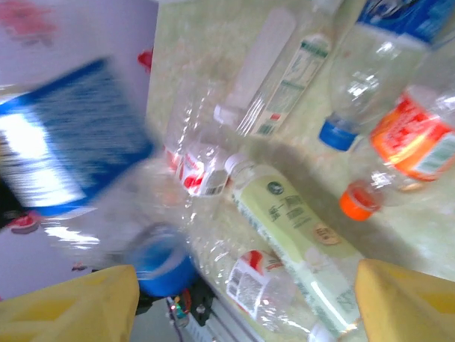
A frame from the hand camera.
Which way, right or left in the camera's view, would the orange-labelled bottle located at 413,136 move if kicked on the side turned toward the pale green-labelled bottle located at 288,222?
Right.

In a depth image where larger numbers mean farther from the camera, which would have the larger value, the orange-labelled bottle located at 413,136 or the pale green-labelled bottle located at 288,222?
The pale green-labelled bottle.

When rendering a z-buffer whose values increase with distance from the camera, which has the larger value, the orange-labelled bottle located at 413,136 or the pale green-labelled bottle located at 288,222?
The pale green-labelled bottle.

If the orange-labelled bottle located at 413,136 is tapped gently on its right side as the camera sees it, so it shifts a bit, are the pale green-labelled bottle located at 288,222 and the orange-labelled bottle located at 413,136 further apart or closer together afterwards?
Closer together.

